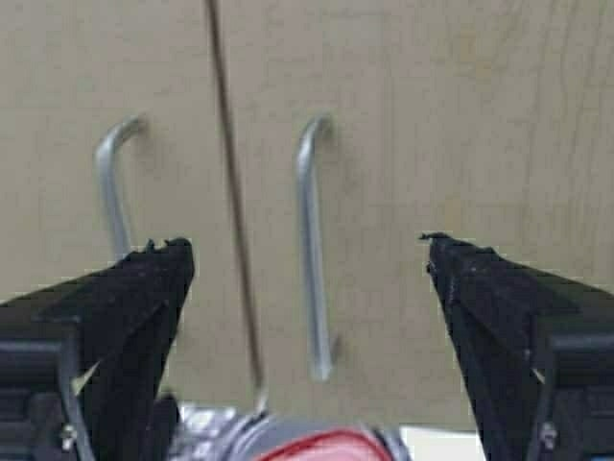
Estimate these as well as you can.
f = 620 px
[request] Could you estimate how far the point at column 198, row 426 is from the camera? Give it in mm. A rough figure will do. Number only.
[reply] 589
